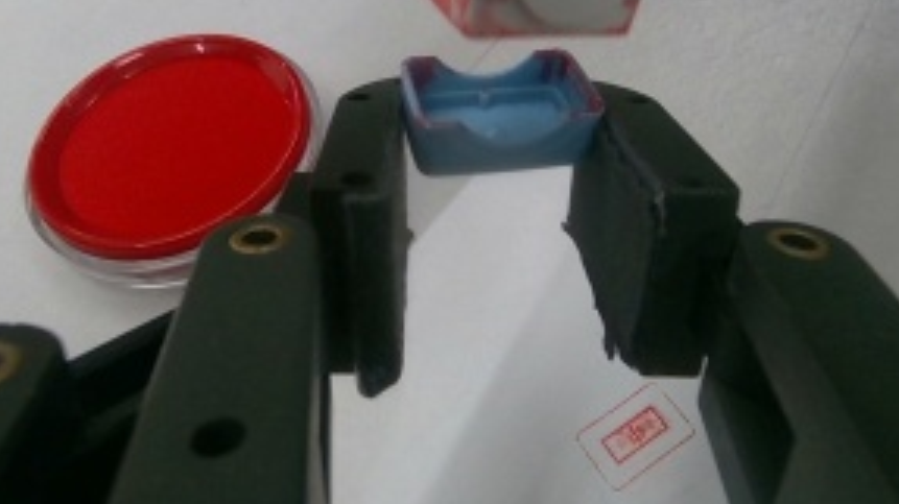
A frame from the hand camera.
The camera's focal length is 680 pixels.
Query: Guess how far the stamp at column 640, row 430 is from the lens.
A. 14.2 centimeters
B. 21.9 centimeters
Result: A
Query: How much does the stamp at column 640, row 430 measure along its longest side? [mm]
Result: 22 millimeters
